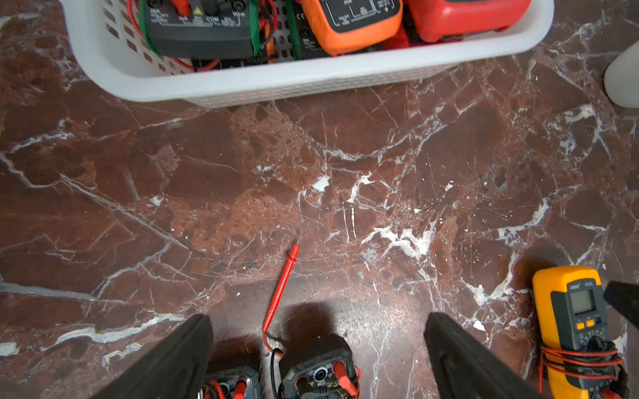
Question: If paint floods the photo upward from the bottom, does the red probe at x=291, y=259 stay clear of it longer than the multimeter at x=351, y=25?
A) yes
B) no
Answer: B) no

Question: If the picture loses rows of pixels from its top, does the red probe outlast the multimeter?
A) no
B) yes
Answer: B) yes

